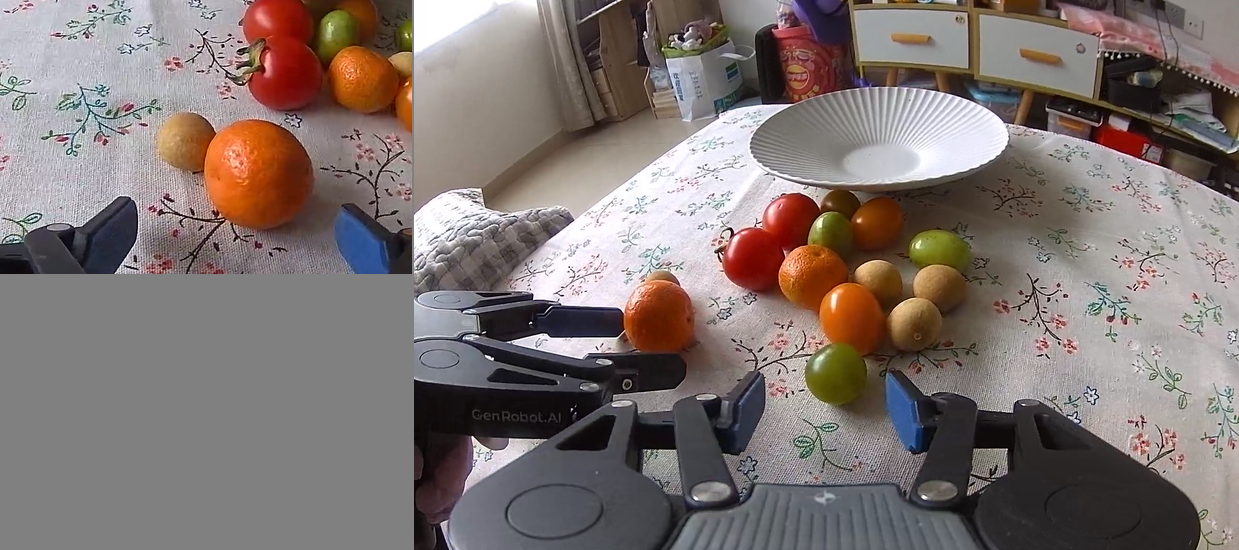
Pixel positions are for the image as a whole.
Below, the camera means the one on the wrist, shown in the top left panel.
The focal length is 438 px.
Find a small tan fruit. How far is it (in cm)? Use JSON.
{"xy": [185, 142], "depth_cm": 17.0}
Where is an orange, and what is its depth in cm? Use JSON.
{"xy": [258, 173], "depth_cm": 14.6}
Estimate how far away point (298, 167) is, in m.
0.152
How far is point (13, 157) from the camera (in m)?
0.172
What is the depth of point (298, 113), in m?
0.214
